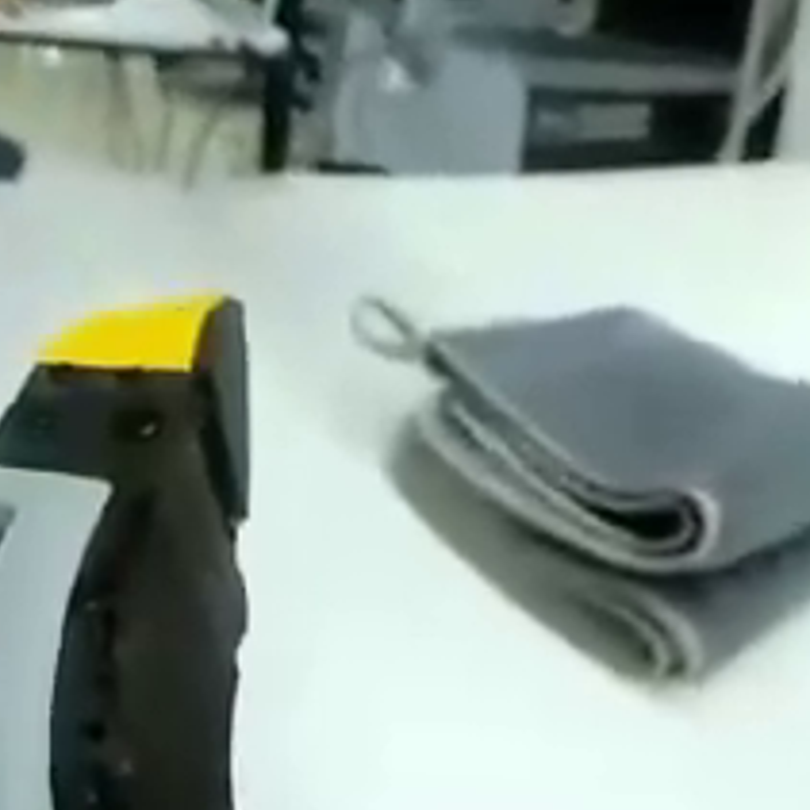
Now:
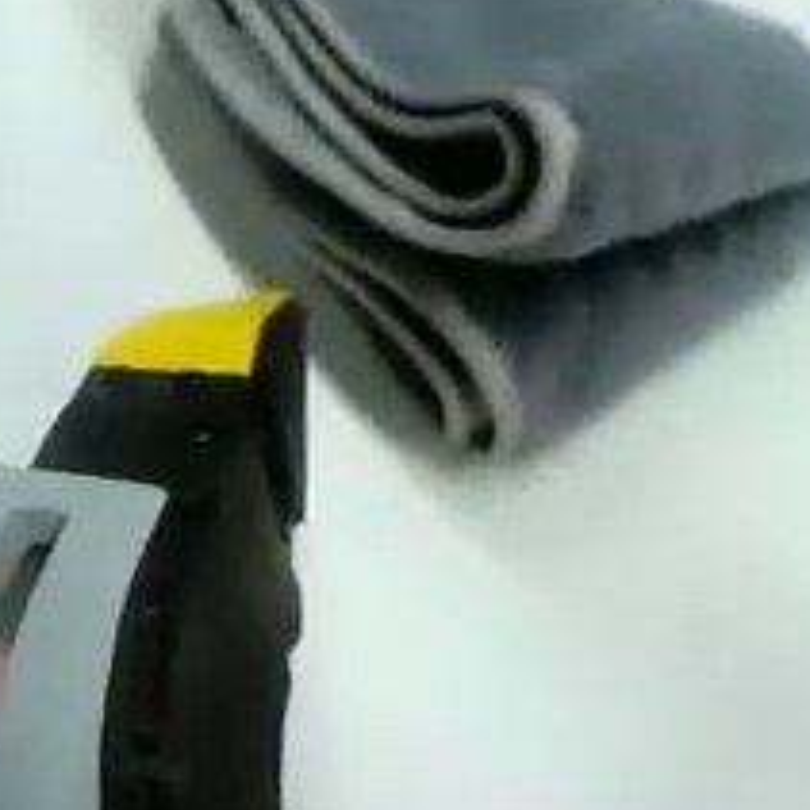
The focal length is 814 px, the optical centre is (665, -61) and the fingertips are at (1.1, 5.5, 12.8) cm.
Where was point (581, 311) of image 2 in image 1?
[731, 589]
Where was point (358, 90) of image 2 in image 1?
[575, 482]
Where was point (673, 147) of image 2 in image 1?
[780, 493]
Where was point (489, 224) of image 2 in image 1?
[673, 554]
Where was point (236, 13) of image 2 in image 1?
[470, 431]
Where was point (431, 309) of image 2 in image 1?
[641, 601]
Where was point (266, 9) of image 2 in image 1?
[494, 430]
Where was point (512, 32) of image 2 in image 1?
[663, 429]
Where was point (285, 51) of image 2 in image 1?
[516, 457]
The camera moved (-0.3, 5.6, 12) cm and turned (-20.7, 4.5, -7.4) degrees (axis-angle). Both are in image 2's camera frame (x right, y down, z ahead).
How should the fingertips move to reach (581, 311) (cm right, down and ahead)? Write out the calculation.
Match in image 1: (731, 589)
Lens distortion: too large to triangulate
Depth ≈ 16.1 cm
Right of the camera ≈ -1.8 cm
Down from the camera ≈ 8.0 cm
From the fingertips = (right, down, depth) - fingertips = (-1.8, 8.0, 16.1) - (1.1, 5.5, 12.8) = (-2.9, 2.5, 3.3) cm
Would the fingertips close on that exact spot? no
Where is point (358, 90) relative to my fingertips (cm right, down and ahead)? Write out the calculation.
Match in image 1: (575, 482)
Lens distortion: too large to triangulate
Depth ≈ 17.4 cm
Right of the camera ≈ -7.0 cm
Down from the camera ≈ 3.4 cm
From the fingertips = (right, down, depth) - fingertips = (-7.0, 3.4, 17.4) - (1.1, 5.5, 12.8) = (-8.1, -2.1, 4.6) cm
Would the fingertips close on that exact spot? no
